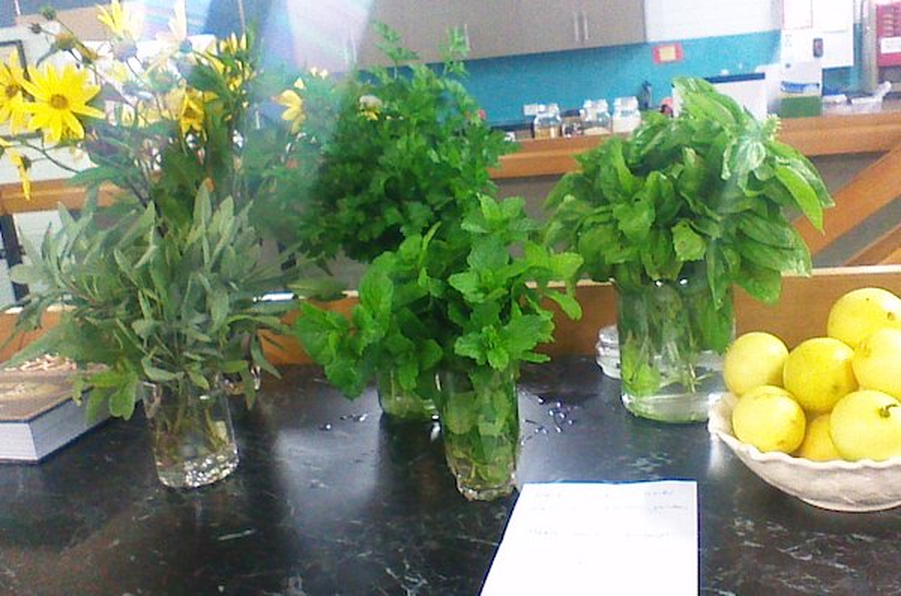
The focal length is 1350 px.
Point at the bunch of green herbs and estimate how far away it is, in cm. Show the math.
Location: (690, 216)
Edges: (590, 276), (795, 150)
Size in pixels = sqrt((795 - 590)^2 + (276 - 150)^2) = 241 px
Real size ≈ 22.5 cm
Distance = focal length * real size / size in pixels = 1350 * 22.5 / 241 = 126.0 cm
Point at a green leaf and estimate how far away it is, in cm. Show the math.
Location: (801, 194)
Edges: (780, 164), (822, 230)
Size in pixels = sqrt((822 - 780)^2 + (230 - 164)^2) = 78 px
Real size ≈ 7.1 cm
Distance = focal length * real size / size in pixels = 1350 * 7.1 / 78 = 122.9 cm
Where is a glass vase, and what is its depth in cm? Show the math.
Location: (673, 347)
Edges: (665, 421), (679, 278)
Size in pixels = sqrt((679 - 665)^2 + (421 - 278)^2) = 144 px
Real size ≈ 14.4 cm
Distance = focal length * real size / size in pixels = 1350 * 14.4 / 144 = 135.0 cm
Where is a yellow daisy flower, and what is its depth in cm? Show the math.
Location: (60, 102)
Edges: (51, 65), (69, 138)
Size in pixels = sqrt((69 - 51)^2 + (138 - 65)^2) = 75 px
Real size ≈ 7.1 cm
Distance = focal length * real size / size in pixels = 1350 * 7.1 / 75 = 127.8 cm
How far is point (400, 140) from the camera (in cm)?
136.1
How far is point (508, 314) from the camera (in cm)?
119.4
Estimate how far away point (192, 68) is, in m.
1.38
